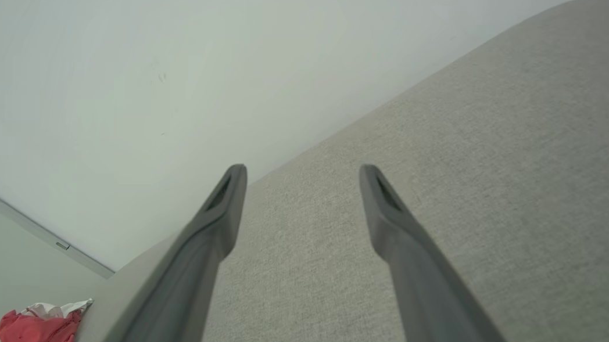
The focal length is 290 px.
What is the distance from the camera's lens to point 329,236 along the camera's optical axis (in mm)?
289

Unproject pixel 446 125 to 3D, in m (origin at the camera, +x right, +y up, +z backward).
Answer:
(0.154, 0.050, -0.307)

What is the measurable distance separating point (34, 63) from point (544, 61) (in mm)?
906

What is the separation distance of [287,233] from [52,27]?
0.657 metres

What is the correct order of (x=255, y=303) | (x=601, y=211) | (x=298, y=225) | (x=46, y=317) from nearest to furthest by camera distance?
(x=601, y=211) → (x=255, y=303) → (x=298, y=225) → (x=46, y=317)

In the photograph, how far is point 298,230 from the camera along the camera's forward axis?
0.327 metres

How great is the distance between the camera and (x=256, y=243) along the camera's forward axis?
0.359 metres

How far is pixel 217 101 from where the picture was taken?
0.621m

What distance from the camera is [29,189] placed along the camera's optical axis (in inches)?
30.20

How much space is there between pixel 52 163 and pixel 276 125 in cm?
61.3

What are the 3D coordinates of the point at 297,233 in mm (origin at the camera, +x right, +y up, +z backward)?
(-8, -70, -323)

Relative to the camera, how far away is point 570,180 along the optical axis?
0.639ft

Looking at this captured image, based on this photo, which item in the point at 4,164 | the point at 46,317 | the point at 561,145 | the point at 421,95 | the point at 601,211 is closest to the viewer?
the point at 601,211

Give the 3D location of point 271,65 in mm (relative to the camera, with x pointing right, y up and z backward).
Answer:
(-69, 218, -576)

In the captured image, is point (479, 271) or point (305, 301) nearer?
point (479, 271)

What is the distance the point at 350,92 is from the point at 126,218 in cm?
72.4

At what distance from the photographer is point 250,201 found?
0.463 meters

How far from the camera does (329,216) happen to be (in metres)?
0.311

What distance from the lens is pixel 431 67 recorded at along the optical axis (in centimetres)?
57.0

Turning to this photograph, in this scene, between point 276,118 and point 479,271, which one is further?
point 276,118

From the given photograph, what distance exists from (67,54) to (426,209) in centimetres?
74.9

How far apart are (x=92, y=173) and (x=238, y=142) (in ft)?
1.367

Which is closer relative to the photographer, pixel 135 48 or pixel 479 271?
pixel 479 271
